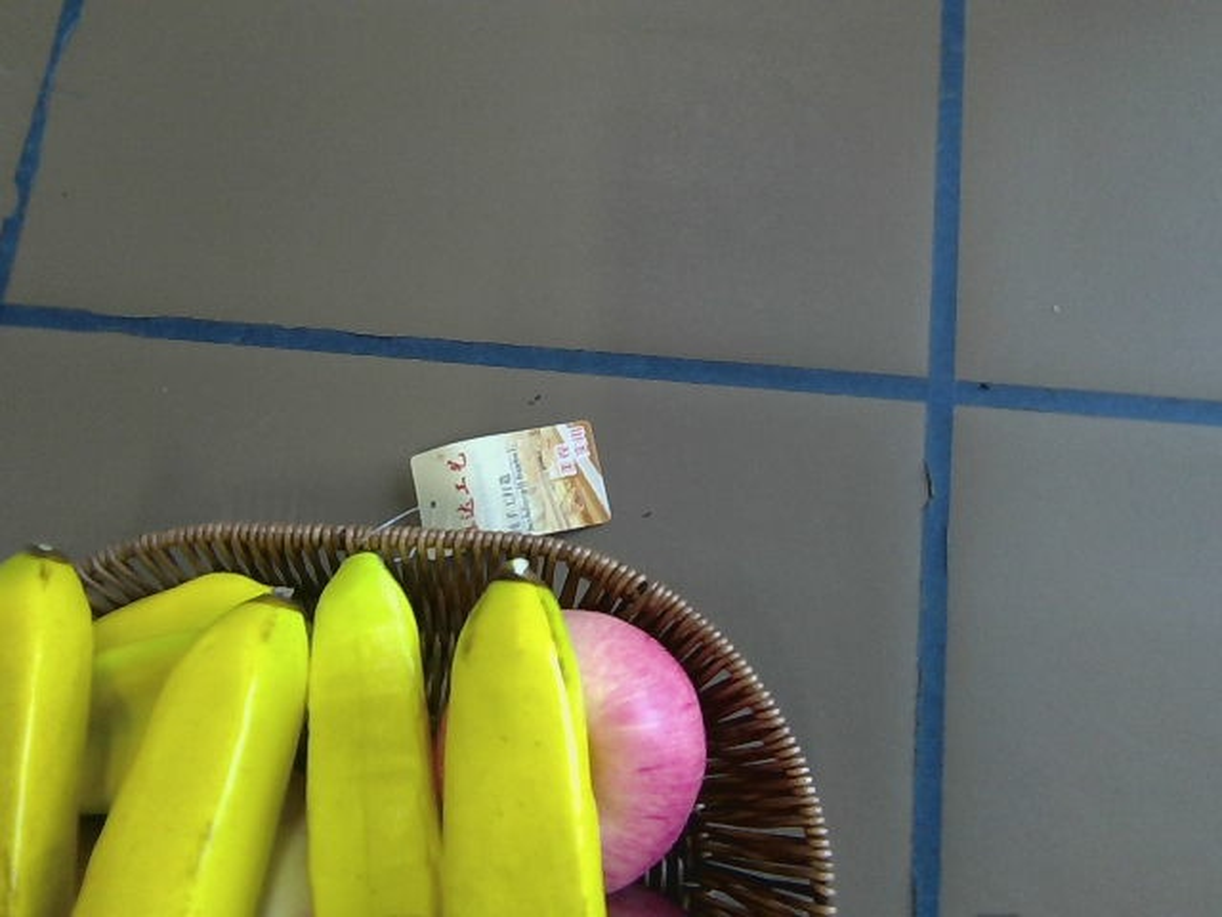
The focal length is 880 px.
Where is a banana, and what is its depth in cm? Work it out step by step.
Pixel: (520, 816)
Edges: (445, 739), (585, 739)
Apparent size = 585 - 445 = 140 px
True size ≈ 3.6 cm
Depth = focal length * true size / apparent size = 880 * 3.6 / 140 = 22.6 cm
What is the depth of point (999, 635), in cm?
32.7
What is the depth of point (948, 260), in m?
0.357
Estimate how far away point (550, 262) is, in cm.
36.9
